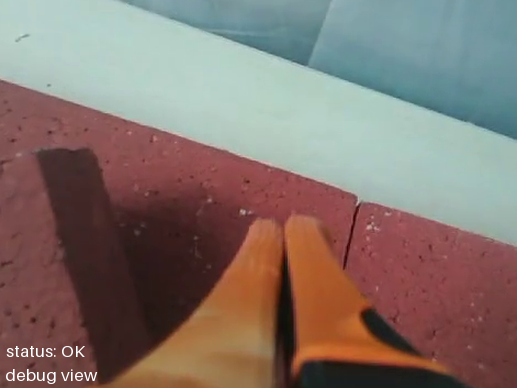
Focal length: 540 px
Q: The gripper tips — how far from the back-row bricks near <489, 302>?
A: 141 millimeters
